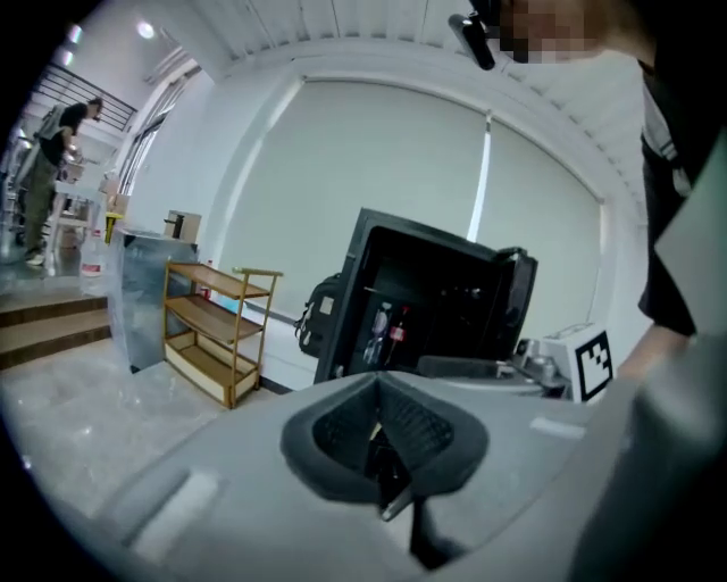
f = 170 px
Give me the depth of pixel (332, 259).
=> It's about 103.8 cm away.
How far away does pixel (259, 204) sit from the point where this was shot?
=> Its depth is about 101.9 cm.
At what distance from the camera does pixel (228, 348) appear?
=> 91.2 cm or so.
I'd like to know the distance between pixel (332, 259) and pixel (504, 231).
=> They're about 118.6 cm apart.
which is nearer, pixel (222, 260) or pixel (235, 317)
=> Pixel (235, 317), I think.
